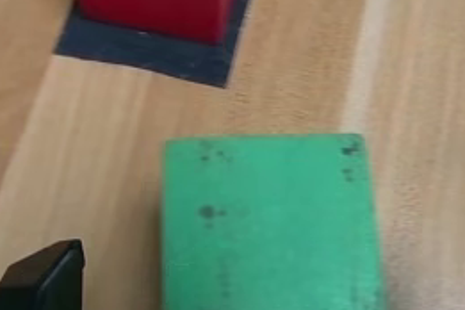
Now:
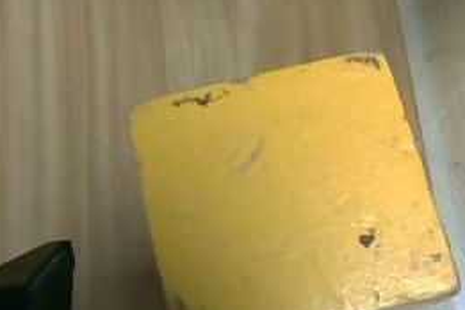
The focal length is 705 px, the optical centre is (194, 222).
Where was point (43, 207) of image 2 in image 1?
out of view
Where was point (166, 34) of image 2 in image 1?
out of view
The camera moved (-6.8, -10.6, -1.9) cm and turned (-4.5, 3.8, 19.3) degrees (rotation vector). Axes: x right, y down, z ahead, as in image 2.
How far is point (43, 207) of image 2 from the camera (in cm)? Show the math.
Match in image 1: out of view, so can't triangulate
Estimated depth ≈ 22.9 cm
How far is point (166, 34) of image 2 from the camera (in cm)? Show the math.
Match in image 1: out of view, so can't triangulate
Estimated depth ≈ 24.2 cm
